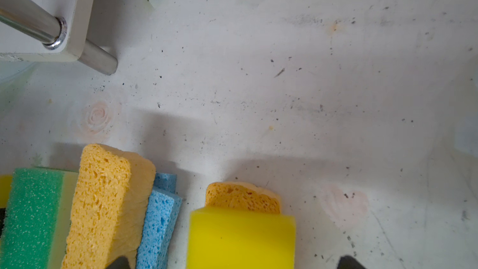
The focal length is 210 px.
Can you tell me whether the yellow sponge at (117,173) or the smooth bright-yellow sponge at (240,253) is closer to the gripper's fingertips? the smooth bright-yellow sponge
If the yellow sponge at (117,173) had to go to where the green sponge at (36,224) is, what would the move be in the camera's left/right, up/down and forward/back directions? left by 4.1 in, then down by 2.1 in, then forward by 1.7 in
